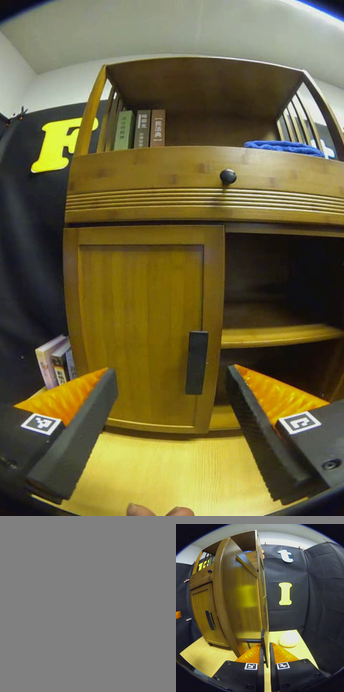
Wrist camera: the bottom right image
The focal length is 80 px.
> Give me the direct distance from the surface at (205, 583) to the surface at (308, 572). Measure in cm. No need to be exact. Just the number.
119
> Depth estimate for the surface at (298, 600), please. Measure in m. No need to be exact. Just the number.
0.92
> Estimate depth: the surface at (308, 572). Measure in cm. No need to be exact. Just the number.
80
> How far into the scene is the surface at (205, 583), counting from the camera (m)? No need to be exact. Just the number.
0.35
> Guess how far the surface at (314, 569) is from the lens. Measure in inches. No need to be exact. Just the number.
26
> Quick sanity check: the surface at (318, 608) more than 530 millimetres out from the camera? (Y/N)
Y.
